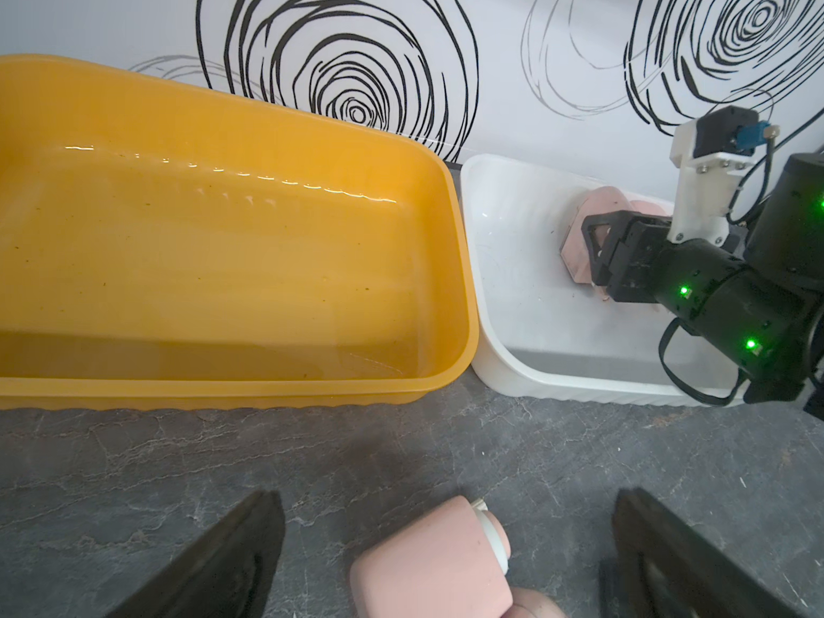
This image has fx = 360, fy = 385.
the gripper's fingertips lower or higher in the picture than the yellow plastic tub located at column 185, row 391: lower
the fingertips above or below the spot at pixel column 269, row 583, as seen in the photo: above
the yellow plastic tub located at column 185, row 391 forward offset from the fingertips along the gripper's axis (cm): 8
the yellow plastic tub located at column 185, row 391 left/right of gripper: left
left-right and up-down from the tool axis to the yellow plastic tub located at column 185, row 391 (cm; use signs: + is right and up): (-13, -3)
